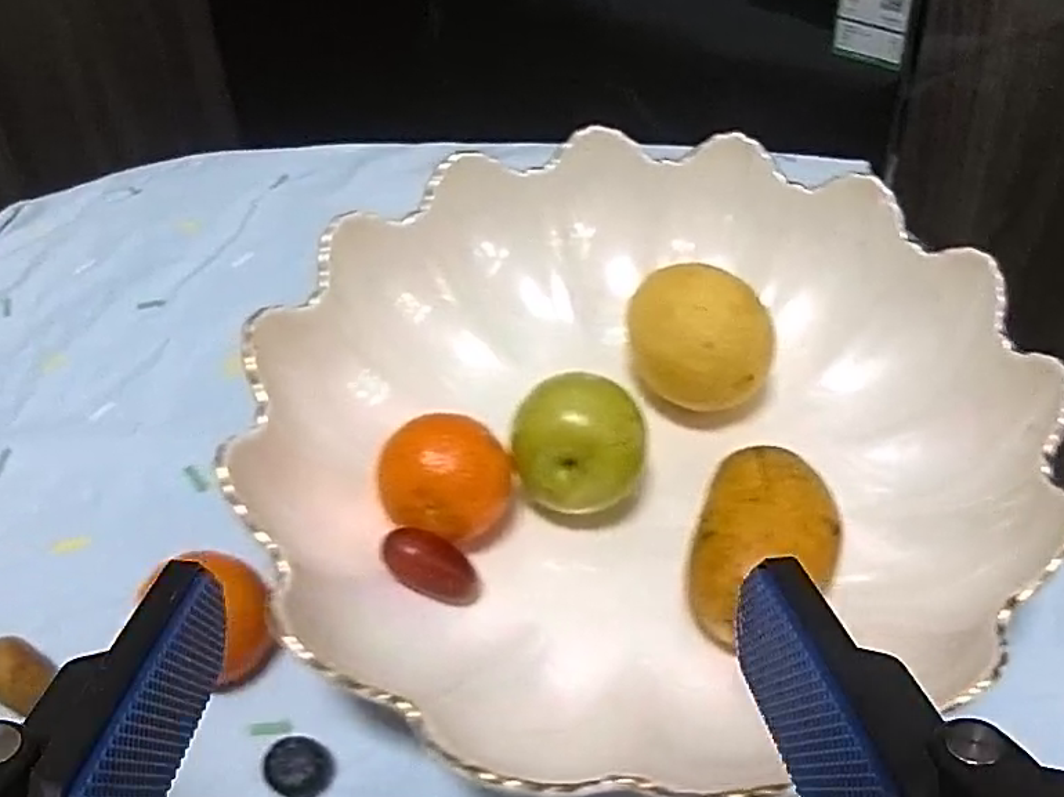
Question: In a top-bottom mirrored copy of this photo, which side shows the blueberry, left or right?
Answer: left

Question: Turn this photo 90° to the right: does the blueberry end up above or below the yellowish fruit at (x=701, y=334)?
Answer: above

